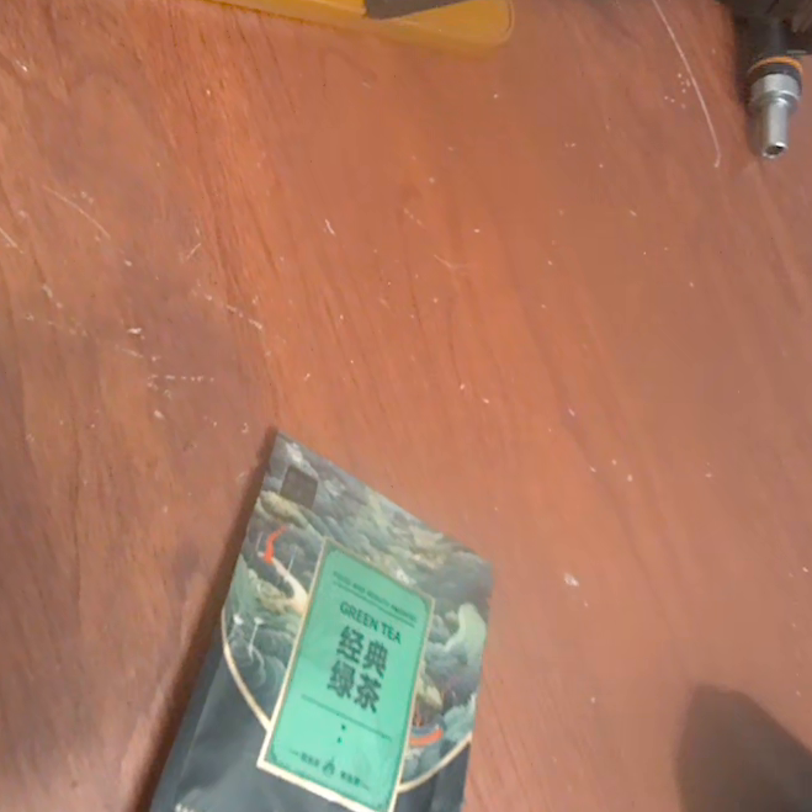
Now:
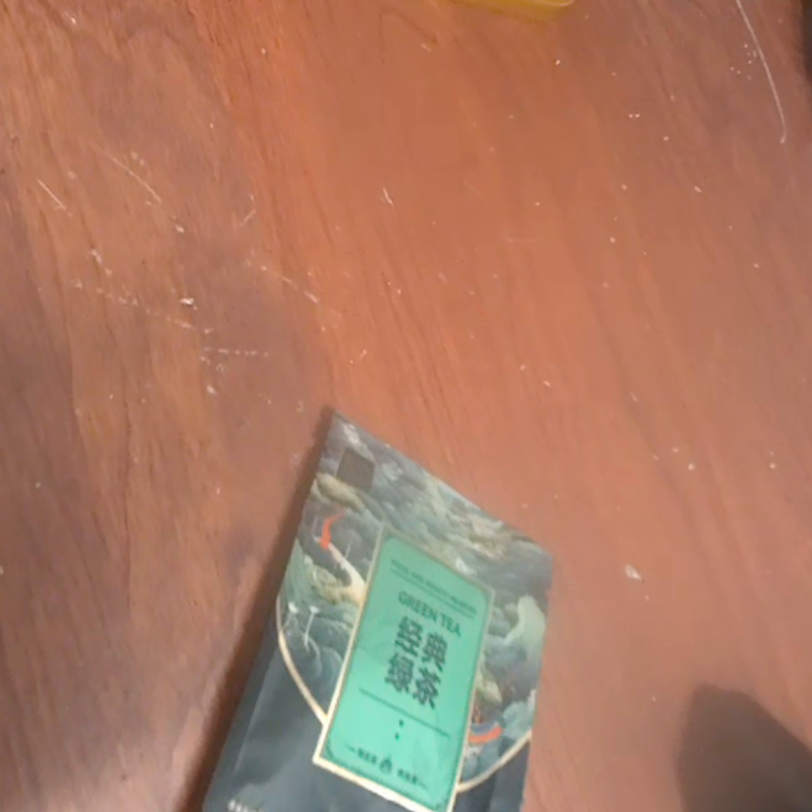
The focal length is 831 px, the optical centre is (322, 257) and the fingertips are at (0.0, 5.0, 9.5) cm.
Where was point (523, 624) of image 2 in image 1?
[463, 630]
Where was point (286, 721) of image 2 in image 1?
[231, 728]
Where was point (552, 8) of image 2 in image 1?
[489, 45]
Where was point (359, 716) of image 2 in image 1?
[302, 721]
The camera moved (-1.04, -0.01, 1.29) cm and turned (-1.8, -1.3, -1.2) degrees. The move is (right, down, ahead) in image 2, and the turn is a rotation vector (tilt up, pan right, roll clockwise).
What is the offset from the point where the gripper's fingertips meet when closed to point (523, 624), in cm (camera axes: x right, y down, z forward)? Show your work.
In image 1: (463, 630)
Lens distortion: small
With the camera's turn undone = (463, 630) rotated by (1.8, 1.3, 1.2) degrees = (473, 603)
Parallax in x = 473 - 523 = -50 px
Pixels from centre = 473 - 322 = 151 px
Depth = (focal length × move right - pixels from centre × move ahead) / parallax = (831 × (-1.04) - 151 × 1.29) / (-50) = (-864.24 - 194.79) / (-50) = -1059.03 / (-50) = 21.2 cm
Right of the camera ≈ 5.1 cm
Down from the camera ≈ 8.7 cm
Offset = (right, down, depth) - fingertips = (5.1, 8.7, 21.2) - (0.0, 5.0, 9.5) = (5.1, 3.7, 11.7) cm
Between the fingers? no
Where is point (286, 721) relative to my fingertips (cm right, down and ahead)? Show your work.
In image 1: (231, 728)
Lens distortion: small
With the camera's turn undone = (231, 728) rotated by (1.8, 1.3, 1.2) degrees = (242, 691)
Parallax in x = 242 - 286 = -44 px
Pixels from centre = 242 - 322 = -80 px
Depth = (focal length × move right - pixels from centre × move ahead) / parallax = (831 × (-1.04) - (-80) × 1.29) / (-44) = (-864.24 - (-103.2)) / (-44) = -761.04 / (-44) = 17.3 cm
Right of the camera ≈ -0.7 cm
Down from the camera ≈ 9.0 cm
Offset = (right, down, depth) - fingertips = (-0.7, 9.0, 17.3) - (0.0, 5.0, 9.5) = (-0.7, 4.0, 7.8) cm
Between the fingers? no
